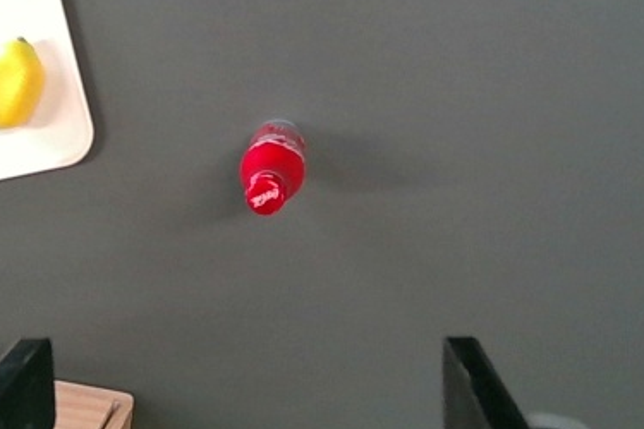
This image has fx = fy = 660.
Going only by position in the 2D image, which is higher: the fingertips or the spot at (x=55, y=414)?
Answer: the fingertips
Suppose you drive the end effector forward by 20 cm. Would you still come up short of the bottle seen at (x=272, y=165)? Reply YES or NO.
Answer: YES
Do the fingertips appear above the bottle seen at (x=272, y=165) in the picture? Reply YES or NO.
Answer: NO
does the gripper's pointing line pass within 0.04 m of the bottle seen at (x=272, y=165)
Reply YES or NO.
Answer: YES
